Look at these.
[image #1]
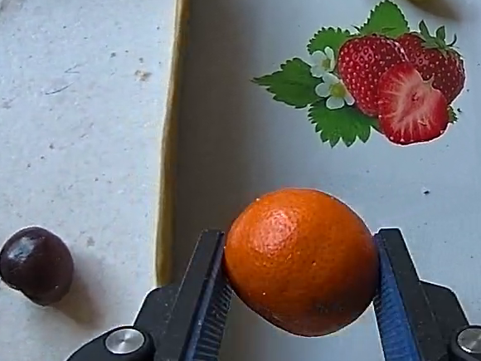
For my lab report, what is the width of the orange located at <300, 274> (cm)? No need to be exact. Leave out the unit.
4

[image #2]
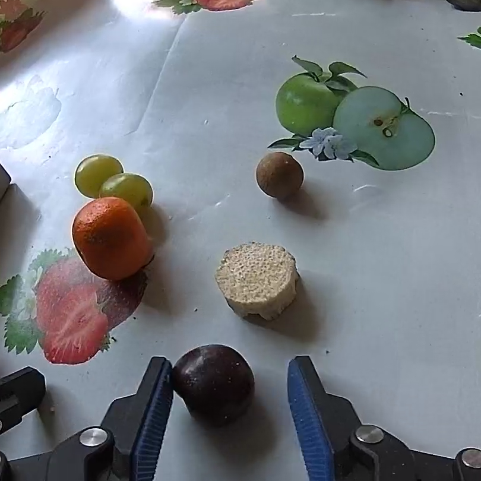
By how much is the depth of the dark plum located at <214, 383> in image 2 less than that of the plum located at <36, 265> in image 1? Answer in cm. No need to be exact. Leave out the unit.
4

